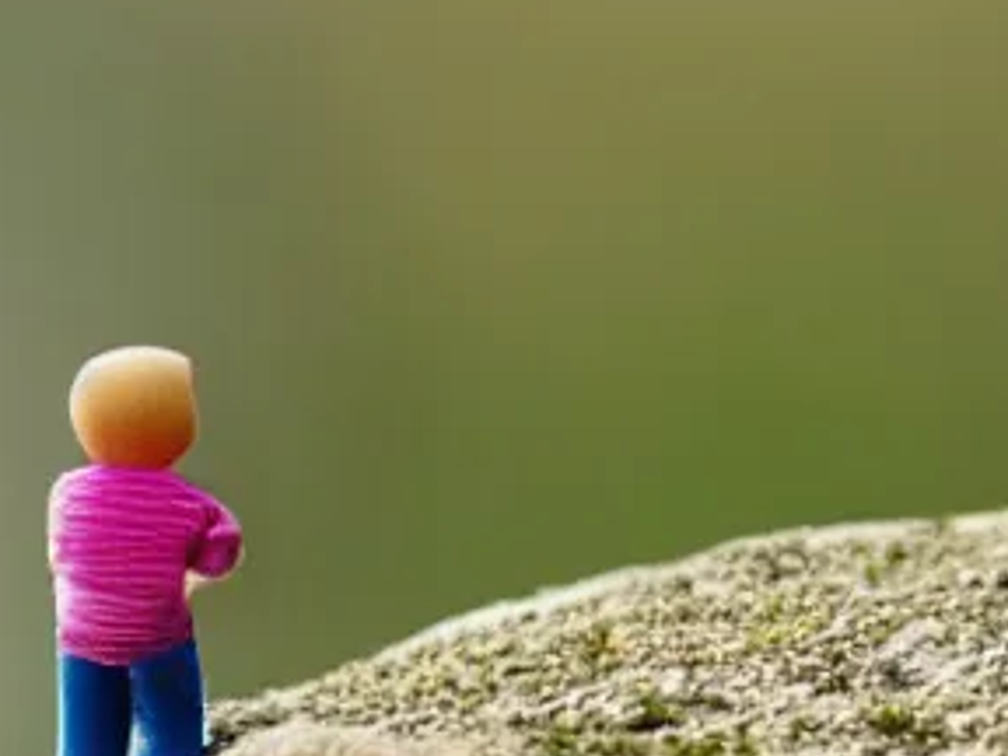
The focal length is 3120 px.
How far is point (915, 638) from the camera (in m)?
0.374
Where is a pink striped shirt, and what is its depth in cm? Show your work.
Location: (131, 558)
Edge pixels: (85, 659), (173, 474)
Size in the image = √((173 − 85)² + (659 − 474)²) = 205 px
Physical size ≈ 2.3 cm
Distance = focal length × physical size ÷ size in the image = 3120 × 2.3 ÷ 205 = 35.0 cm
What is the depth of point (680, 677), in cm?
36.4
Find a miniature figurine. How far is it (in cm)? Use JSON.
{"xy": [131, 575], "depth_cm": 34.4}
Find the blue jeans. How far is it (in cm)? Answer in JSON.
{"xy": [131, 719], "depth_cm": 35.2}
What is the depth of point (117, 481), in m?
0.343
